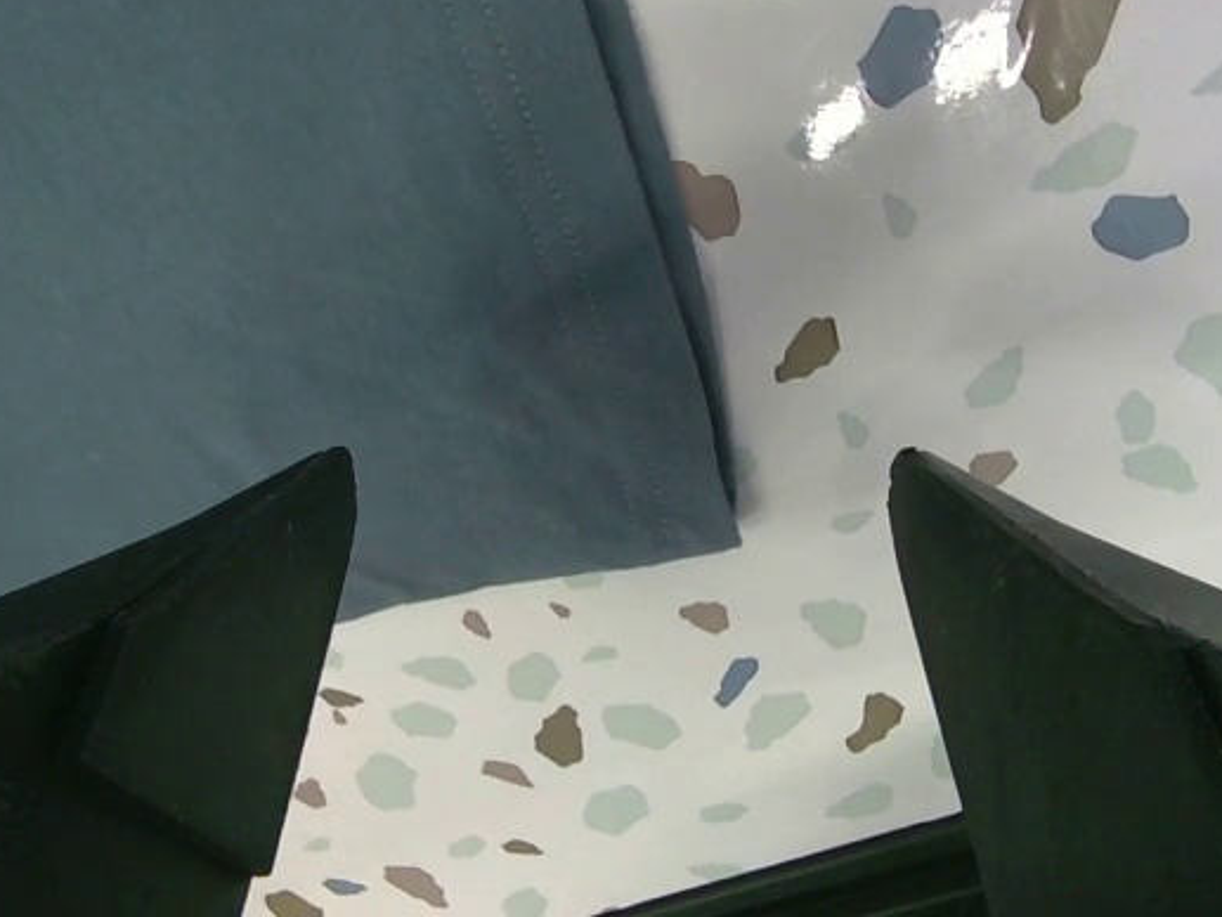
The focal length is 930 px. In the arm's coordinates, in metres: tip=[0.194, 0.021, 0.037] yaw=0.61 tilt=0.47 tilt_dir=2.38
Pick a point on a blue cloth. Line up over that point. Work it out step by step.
Blue cloth: pixel (261, 154)
Going straight down, the gripper lands at: (638, 389)
Error right in the picture ≈ -0.067 m
Error up in the picture ≈ 0.044 m
Picture right, in the arm's axes = (cos(yaw), sin(yaw)) = (cos(0.61), sin(0.61)) = (0.820, 0.573)
Picture up, in the arm's axes = (-sin(yaw), cos(yaw)) = (-0.573, 0.820)
Move = error right × picture right + error up × picture up = -0.067 × (0.820, 0.573) + 0.044 × (-0.573, 0.820) = (-0.080, -0.002) m
Goal = tip + move = (0.194, 0.021) + (-0.080, -0.002) = (0.114, 0.019) m
Length of the move = √((-0.080)² + (-0.002)²) = 0.080 m
Lined up already (within 0.02 m)? 0.080 ≥ 0.02, so no
